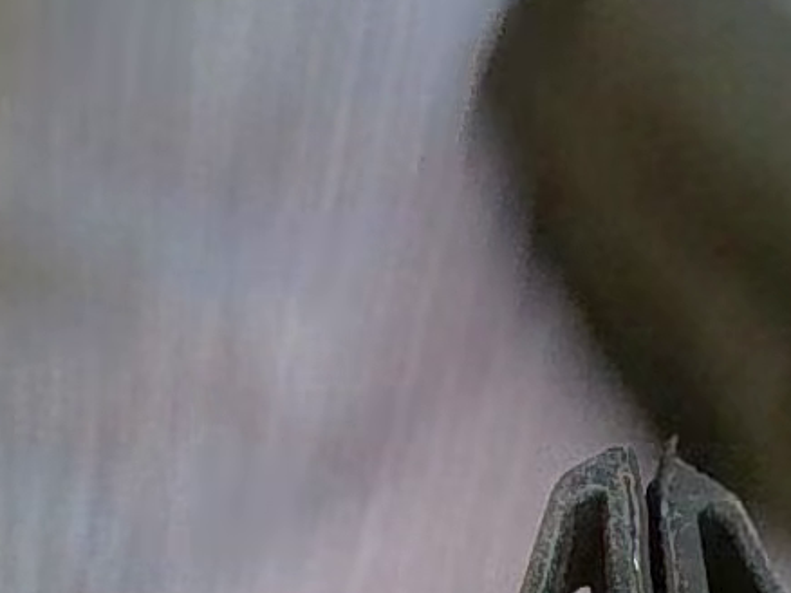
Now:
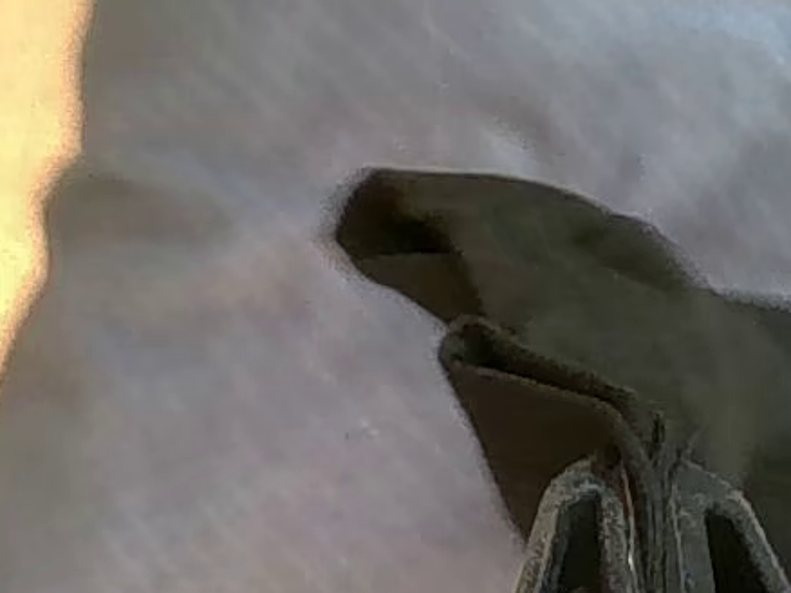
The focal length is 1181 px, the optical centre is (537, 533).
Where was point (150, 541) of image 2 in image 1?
out of view
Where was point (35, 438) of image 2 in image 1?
out of view
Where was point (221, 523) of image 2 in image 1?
out of view
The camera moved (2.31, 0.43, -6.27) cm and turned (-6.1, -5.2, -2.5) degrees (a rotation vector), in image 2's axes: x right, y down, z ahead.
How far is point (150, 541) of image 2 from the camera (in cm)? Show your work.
Same point in image 1: out of view, so can't triangulate
Depth ~ 26.3 cm
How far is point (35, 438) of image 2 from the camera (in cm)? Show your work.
Same point in image 1: out of view, so can't triangulate
Depth ~ 26.6 cm
